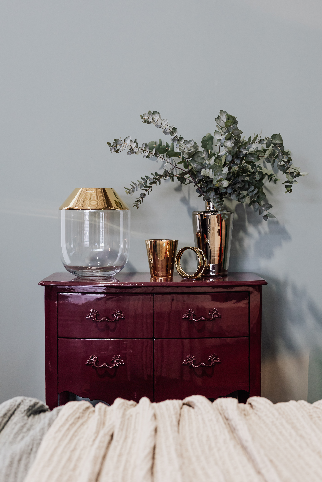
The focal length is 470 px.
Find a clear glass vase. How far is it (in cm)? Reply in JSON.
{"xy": [94, 233], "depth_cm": 167.0}
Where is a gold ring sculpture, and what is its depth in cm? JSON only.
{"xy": [200, 260], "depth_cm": 162.6}
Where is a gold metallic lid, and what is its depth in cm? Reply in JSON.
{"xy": [93, 199], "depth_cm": 161.4}
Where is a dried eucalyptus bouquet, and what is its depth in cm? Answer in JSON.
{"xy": [214, 162], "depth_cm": 162.8}
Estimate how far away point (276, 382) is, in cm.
181.2
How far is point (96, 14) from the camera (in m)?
1.799
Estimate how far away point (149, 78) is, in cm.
180.3
